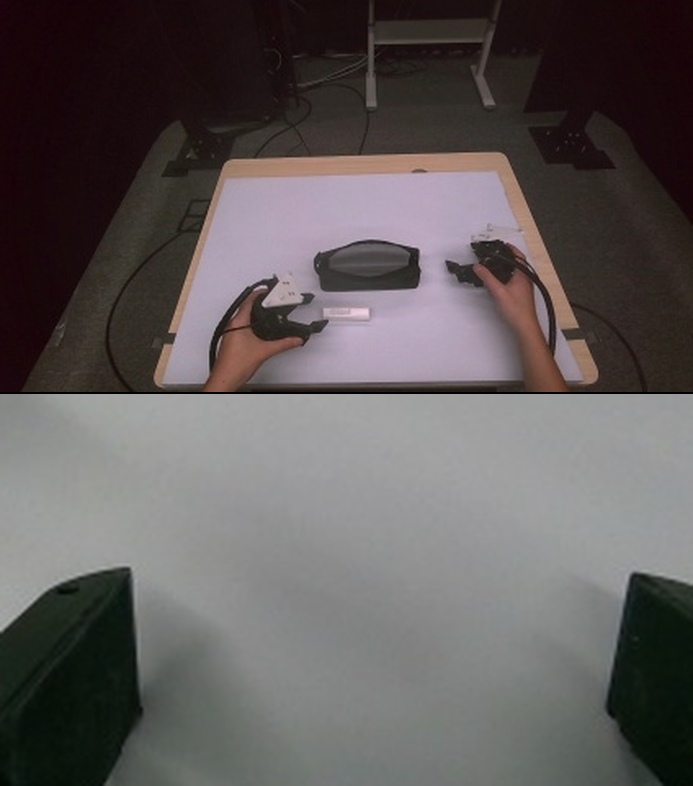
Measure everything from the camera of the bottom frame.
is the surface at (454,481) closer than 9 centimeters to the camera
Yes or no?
No
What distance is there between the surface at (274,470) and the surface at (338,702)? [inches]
1.9 inches
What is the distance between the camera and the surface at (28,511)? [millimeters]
129 millimeters
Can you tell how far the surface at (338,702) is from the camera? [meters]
0.121 meters
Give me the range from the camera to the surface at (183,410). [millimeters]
139 millimeters
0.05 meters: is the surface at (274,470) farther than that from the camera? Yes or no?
Yes
